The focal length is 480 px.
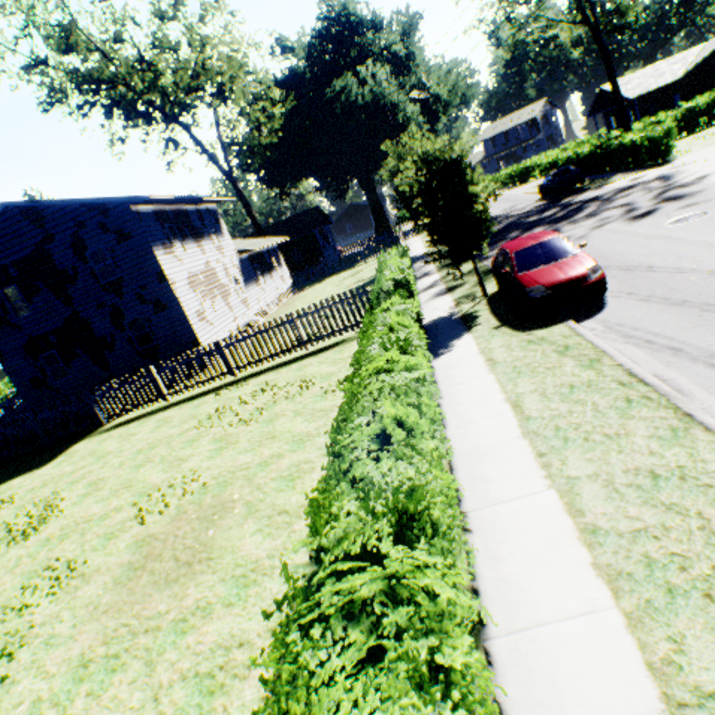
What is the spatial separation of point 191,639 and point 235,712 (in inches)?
58.3

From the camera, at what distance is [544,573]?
467cm

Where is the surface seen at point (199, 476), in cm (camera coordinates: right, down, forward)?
(-354, 267, 1082)

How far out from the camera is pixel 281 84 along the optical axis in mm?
55273

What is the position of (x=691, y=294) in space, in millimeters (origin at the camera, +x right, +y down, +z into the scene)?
(6763, -1269, 9497)

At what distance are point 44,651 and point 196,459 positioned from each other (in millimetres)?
5331

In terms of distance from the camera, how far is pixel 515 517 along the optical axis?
18.2 ft

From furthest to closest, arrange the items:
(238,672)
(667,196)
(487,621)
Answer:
(667,196) → (238,672) → (487,621)

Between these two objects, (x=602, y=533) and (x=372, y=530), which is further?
(x=602, y=533)

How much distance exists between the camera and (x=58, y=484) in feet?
48.5

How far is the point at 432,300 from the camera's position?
1774cm

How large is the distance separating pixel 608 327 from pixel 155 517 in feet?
32.6

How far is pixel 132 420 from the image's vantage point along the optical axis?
19269 mm

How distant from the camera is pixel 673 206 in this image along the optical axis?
55.9 ft

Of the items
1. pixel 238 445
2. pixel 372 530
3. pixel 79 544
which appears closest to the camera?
pixel 372 530

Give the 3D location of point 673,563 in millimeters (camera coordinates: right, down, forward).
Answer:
(2807, 1825, 4209)

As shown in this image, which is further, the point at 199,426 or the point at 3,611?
the point at 199,426

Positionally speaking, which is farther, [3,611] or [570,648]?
[3,611]

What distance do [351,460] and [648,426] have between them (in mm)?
4023

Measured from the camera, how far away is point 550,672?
12.5ft

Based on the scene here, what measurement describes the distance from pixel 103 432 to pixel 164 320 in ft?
19.9

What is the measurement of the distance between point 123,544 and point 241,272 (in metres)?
24.0

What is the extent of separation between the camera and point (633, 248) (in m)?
14.1
